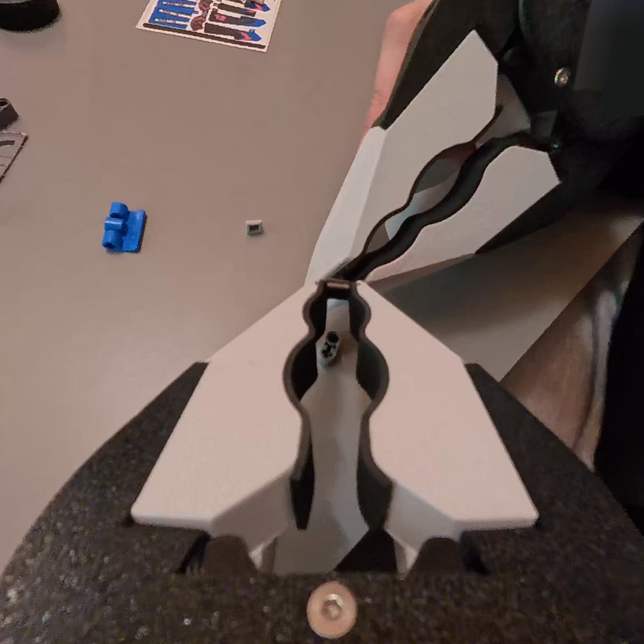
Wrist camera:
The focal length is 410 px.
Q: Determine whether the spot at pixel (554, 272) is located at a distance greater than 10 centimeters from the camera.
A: yes
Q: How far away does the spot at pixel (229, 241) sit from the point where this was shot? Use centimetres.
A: 20.8
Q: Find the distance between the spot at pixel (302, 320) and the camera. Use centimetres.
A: 11.3
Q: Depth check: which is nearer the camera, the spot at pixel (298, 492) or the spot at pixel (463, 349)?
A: spot at pixel (298, 492)
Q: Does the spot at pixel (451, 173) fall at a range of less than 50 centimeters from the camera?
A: yes
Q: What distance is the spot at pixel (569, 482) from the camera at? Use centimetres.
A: 6.8
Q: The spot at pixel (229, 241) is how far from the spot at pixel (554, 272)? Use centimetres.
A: 17.4
